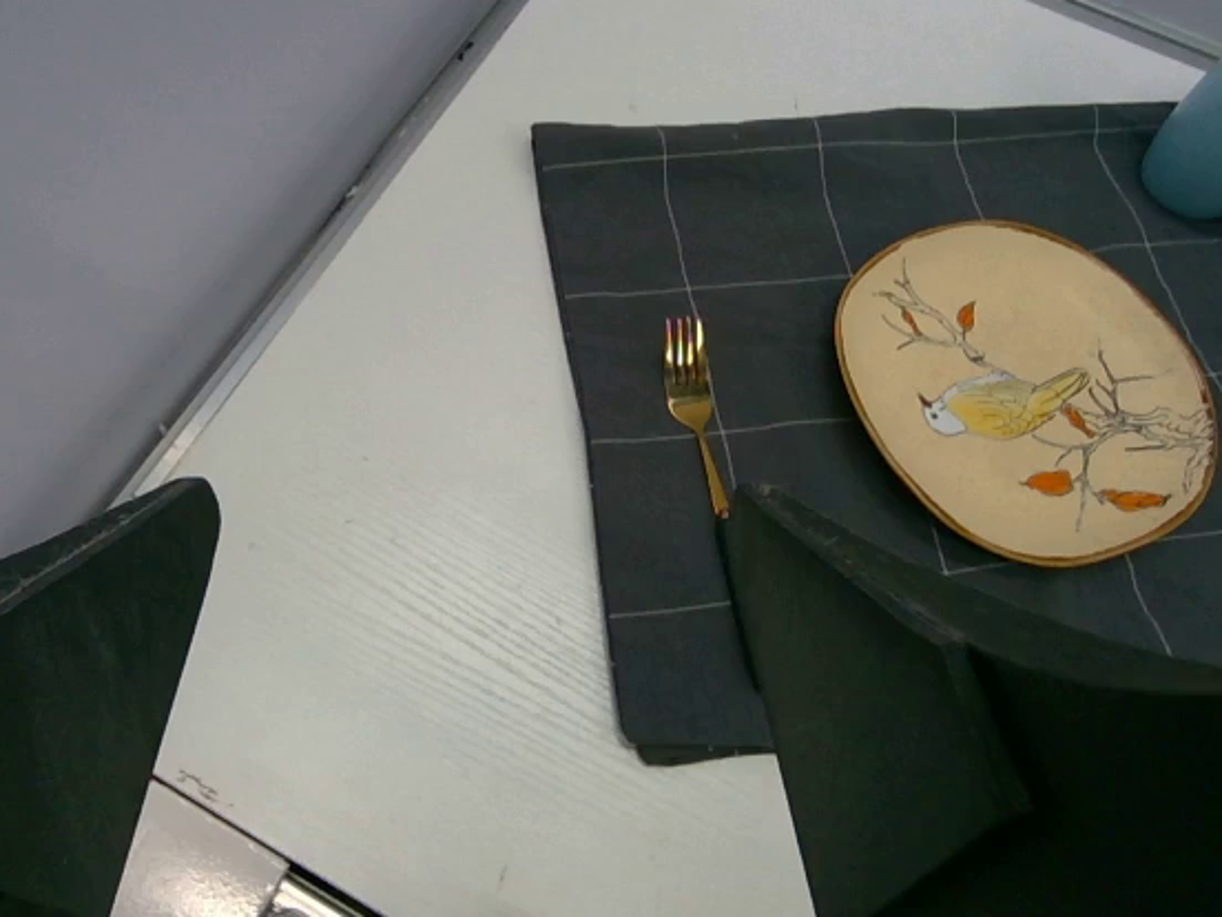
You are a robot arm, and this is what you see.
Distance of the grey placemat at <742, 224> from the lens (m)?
about 0.508 m
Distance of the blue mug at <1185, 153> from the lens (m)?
about 0.508 m
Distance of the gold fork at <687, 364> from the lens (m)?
about 0.464 m
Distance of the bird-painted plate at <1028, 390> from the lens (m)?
about 0.462 m
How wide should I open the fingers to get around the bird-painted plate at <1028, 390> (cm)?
about 19.5 cm
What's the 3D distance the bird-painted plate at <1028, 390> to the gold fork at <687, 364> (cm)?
about 18.5 cm
